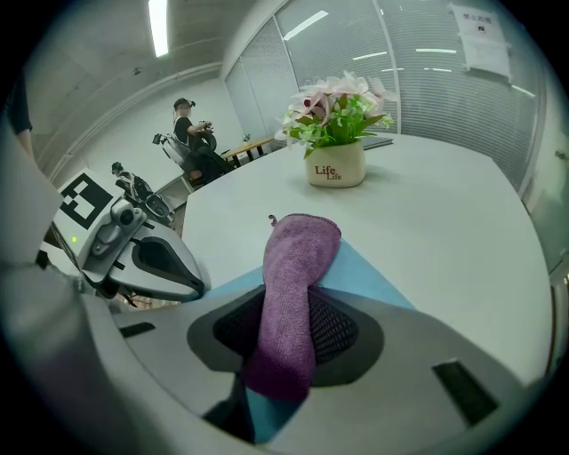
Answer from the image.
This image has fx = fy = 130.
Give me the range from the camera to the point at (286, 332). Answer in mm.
71 millimetres
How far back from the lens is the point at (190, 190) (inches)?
130.5 inches
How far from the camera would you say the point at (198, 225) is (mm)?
290 millimetres
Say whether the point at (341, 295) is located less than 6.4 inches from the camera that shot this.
Yes
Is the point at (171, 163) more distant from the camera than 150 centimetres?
Yes
